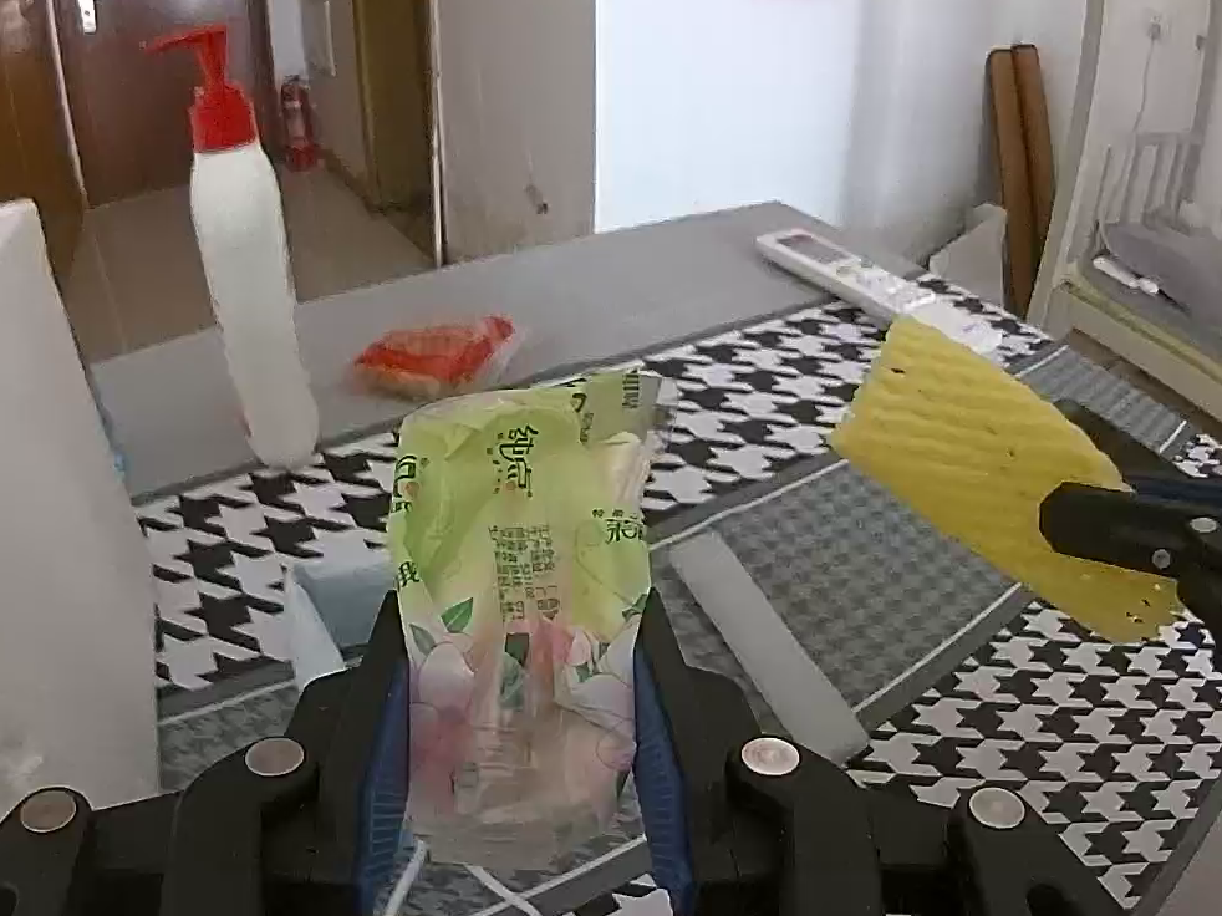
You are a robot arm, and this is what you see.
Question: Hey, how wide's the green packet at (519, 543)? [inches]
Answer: 1.3 inches.

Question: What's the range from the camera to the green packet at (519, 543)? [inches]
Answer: 4.6 inches.

